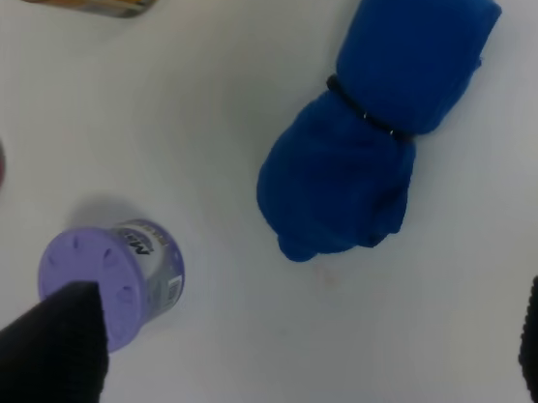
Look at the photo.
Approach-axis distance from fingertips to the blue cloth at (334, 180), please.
roughly 15.1 centimetres
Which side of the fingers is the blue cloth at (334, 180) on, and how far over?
right 1.3 centimetres
